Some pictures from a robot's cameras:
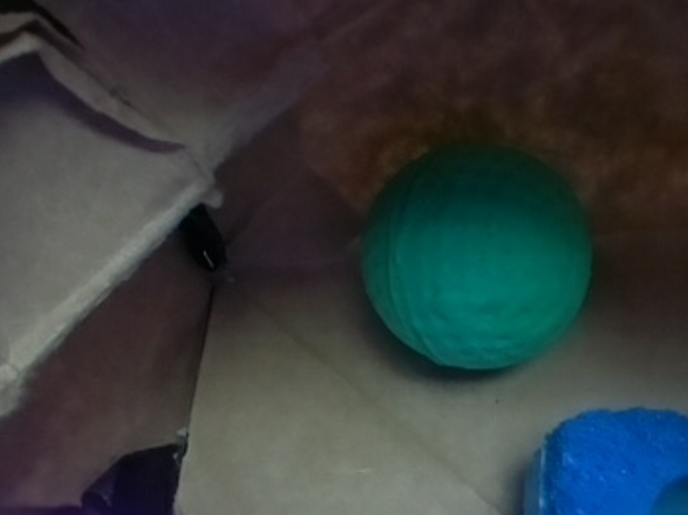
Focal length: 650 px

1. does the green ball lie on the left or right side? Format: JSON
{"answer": "right"}
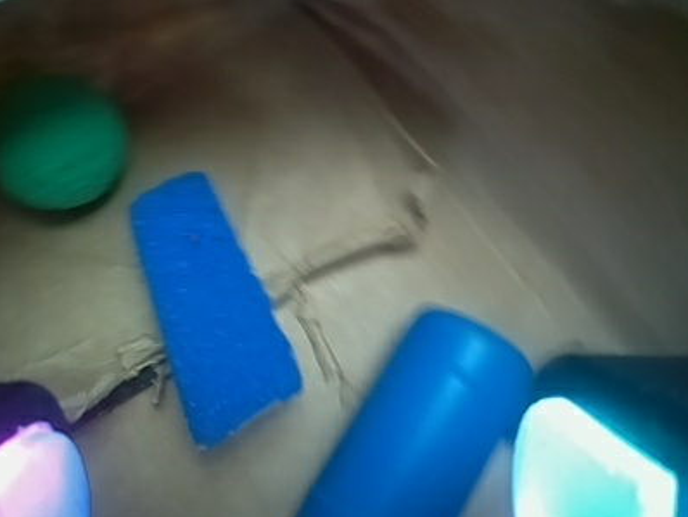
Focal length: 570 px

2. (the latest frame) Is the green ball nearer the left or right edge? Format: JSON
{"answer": "left"}
